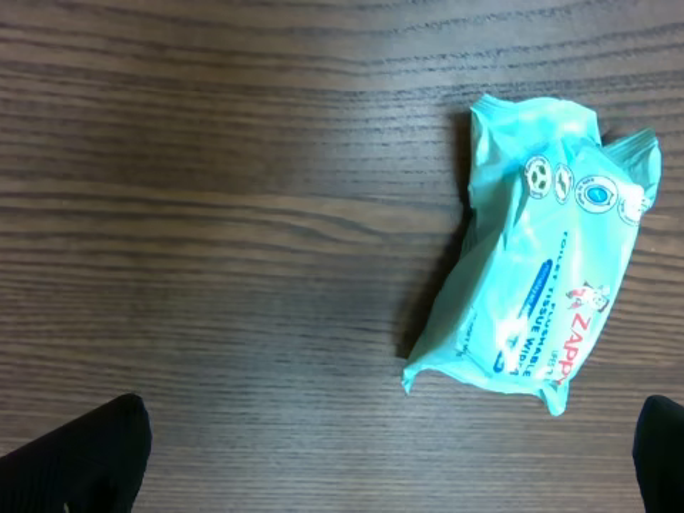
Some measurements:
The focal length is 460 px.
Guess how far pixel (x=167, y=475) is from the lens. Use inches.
8.9 inches

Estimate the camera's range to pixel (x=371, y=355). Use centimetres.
20.9 centimetres

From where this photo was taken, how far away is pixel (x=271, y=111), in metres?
0.177 metres

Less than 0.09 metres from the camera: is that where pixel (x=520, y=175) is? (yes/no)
No

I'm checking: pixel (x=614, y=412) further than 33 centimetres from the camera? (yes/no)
No

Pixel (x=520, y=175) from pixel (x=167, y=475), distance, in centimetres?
20.8 centimetres

